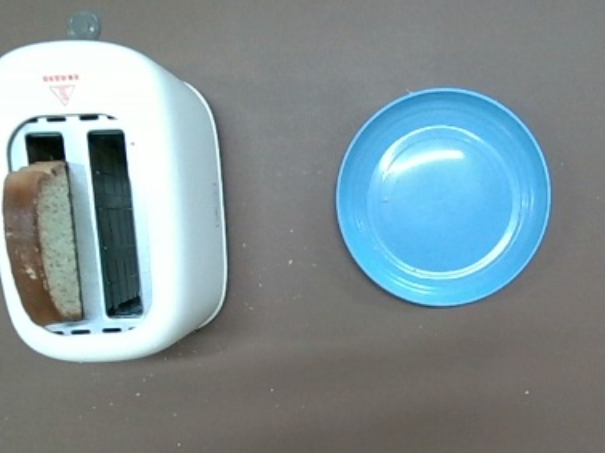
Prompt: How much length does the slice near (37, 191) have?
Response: 9.9 cm

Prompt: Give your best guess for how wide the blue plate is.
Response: 19.8 cm

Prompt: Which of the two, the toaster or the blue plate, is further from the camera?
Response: the blue plate

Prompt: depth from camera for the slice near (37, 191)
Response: 37.7 cm

